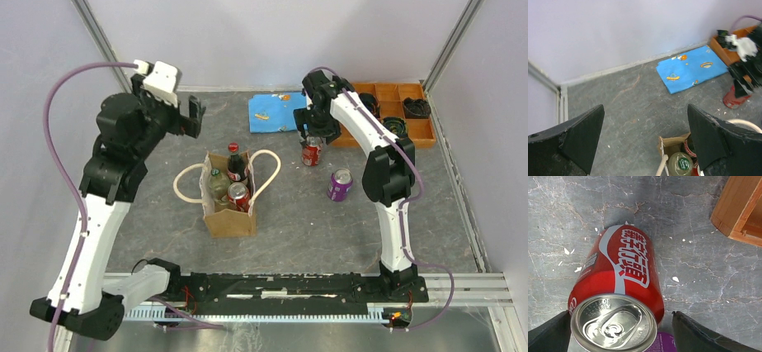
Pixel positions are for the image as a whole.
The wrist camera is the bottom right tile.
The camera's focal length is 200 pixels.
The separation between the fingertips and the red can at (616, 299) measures 4 centimetres.
